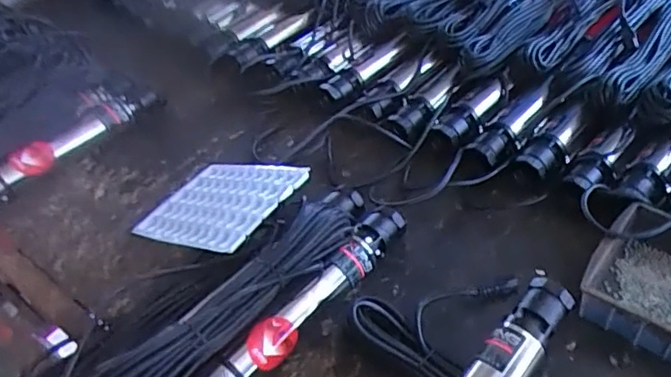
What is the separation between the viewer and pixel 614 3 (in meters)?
1.061

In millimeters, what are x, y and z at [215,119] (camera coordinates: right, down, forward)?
(-245, -144, 1240)

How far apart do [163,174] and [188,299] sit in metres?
0.311

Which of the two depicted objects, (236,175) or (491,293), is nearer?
(491,293)

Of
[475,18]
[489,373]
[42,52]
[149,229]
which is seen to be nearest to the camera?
[489,373]

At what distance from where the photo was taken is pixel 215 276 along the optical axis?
792 mm

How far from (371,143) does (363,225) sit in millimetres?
201

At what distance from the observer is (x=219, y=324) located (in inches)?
27.13

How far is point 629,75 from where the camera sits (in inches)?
35.07

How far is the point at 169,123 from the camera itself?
116.6 cm

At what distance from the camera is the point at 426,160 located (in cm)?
97.9

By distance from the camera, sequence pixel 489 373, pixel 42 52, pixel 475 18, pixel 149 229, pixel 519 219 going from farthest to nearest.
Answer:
1. pixel 42 52
2. pixel 475 18
3. pixel 149 229
4. pixel 519 219
5. pixel 489 373

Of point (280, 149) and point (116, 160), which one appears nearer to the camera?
point (280, 149)

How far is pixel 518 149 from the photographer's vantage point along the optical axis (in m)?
0.894

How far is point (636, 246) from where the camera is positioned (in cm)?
75.5

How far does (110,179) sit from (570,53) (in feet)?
2.840

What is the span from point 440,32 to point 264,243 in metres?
0.580

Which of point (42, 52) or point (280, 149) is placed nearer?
point (280, 149)

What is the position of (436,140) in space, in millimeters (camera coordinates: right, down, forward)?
(177, -84, 972)

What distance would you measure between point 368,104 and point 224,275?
0.415 meters

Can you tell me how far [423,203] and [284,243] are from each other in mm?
241

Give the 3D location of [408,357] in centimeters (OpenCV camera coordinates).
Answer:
(8.9, 20.2, 66.7)

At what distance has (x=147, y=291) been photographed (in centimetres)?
80.7
